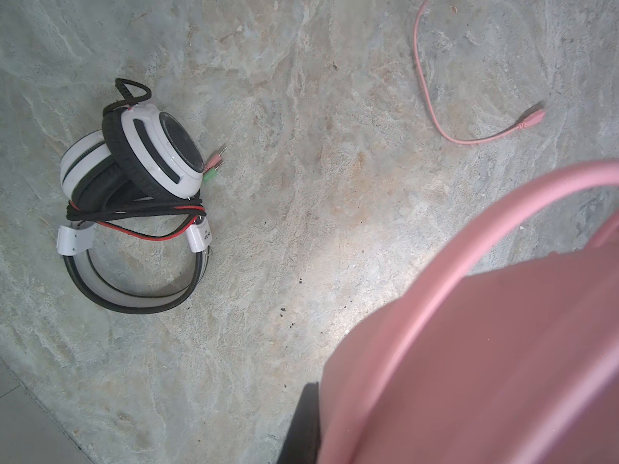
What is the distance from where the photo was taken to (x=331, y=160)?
36.6cm

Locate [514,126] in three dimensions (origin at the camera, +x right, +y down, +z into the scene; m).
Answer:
(0.297, -0.142, 0.373)

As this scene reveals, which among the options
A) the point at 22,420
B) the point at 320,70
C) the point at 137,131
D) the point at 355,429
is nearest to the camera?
the point at 355,429

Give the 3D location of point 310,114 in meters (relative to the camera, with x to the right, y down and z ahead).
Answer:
(0.001, -0.148, 0.360)

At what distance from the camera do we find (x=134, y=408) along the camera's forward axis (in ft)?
1.242

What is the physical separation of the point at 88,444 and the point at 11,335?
0.183m

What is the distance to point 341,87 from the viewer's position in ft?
1.179

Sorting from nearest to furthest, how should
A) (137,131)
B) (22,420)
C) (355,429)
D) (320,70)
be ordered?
(355,429) → (137,131) → (320,70) → (22,420)

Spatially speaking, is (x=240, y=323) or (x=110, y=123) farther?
(x=240, y=323)

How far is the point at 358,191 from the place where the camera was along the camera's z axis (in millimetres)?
370

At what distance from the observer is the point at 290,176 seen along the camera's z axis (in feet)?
1.197

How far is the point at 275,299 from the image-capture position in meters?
0.376

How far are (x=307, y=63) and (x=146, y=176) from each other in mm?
240

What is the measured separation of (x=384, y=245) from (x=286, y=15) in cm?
31.4

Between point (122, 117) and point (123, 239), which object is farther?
point (123, 239)

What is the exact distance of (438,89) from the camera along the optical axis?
36.5 cm

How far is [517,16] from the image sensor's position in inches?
14.27

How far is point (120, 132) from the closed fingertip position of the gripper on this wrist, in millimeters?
282

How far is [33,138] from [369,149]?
43.4 cm

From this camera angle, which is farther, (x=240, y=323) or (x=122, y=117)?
(x=240, y=323)

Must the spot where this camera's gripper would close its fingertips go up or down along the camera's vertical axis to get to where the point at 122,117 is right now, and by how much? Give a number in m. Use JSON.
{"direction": "up", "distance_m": 0.158}

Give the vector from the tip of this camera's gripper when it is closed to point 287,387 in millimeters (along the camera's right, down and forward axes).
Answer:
(-36, 167, 295)

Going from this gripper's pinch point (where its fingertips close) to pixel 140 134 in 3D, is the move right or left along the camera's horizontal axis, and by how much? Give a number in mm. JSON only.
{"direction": "left", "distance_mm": 163}

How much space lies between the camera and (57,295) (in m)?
0.363

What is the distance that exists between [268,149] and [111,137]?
169 millimetres

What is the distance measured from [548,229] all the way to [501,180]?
0.108 meters

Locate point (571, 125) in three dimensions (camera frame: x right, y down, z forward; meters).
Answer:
(0.385, -0.145, 0.376)
